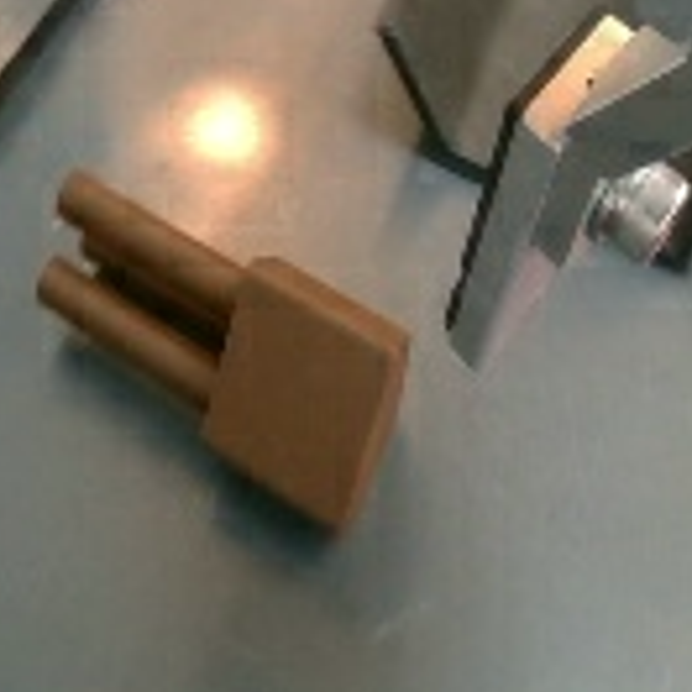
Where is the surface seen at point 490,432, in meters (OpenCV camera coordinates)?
(0.039, 0.018, 0.238)

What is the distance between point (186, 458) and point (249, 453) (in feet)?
0.089

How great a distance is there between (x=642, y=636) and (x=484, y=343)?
0.115 metres

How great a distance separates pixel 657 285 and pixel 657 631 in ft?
0.272

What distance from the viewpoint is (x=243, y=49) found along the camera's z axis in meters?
0.295

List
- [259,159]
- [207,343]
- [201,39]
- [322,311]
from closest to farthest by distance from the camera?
1. [322,311]
2. [207,343]
3. [259,159]
4. [201,39]

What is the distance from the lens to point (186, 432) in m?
0.230

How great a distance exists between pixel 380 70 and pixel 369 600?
14.7cm

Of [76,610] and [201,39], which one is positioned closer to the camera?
[76,610]

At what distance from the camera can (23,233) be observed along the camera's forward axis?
0.254 m

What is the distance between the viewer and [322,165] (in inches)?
10.81

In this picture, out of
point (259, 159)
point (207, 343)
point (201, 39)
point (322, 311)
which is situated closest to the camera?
point (322, 311)

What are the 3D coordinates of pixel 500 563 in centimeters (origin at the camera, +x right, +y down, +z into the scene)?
(3.9, 4.2, 22.2)

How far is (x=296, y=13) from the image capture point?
0.305 meters

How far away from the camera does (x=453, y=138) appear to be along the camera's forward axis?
0.273 m

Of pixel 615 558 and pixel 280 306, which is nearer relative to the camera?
pixel 280 306

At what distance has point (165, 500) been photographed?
0.221 meters

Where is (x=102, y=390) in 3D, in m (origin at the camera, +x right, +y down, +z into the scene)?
(-0.071, 0.010, 0.233)

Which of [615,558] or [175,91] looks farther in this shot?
[175,91]

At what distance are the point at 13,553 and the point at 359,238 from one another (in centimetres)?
12.5

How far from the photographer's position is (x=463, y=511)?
22.7 centimetres

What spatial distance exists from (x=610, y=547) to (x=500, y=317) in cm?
11.9

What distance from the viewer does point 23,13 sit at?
276 mm
